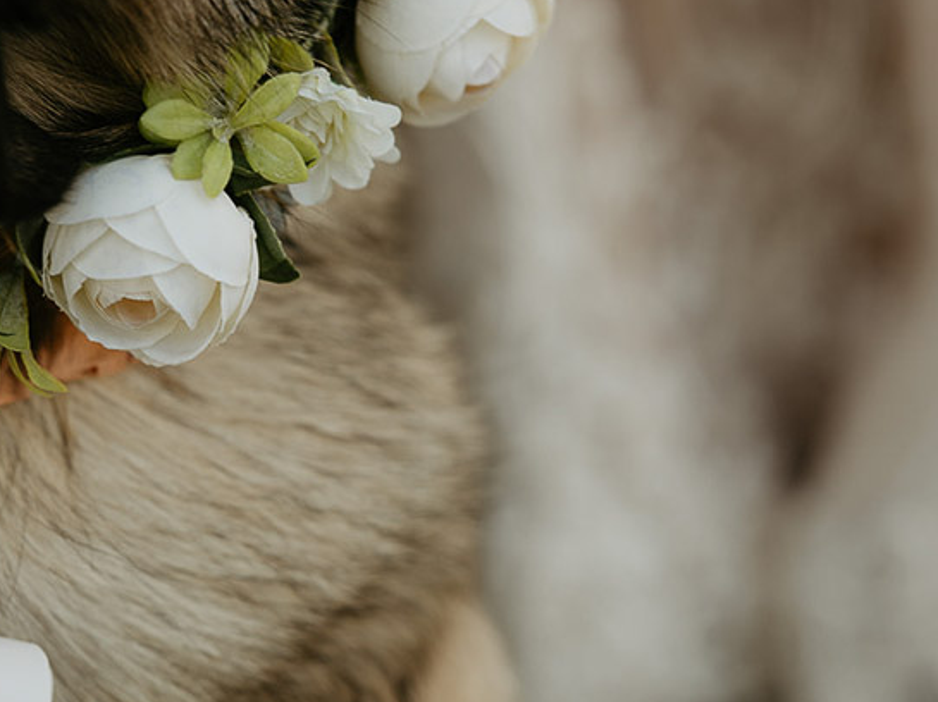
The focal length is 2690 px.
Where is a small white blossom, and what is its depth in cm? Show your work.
Pixel: (148, 260)
Endpoints: (50, 210), (245, 312)
Size in pixels = √((245 - 50)² + (312 - 210)²) = 220 px
Real size ≈ 3.6 cm
Distance from the camera = focal length × real size / size in pixels = 2690 × 3.6 / 220 = 44.0 cm
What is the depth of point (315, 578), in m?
0.513
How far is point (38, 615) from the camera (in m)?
0.485
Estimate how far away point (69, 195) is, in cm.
44.8
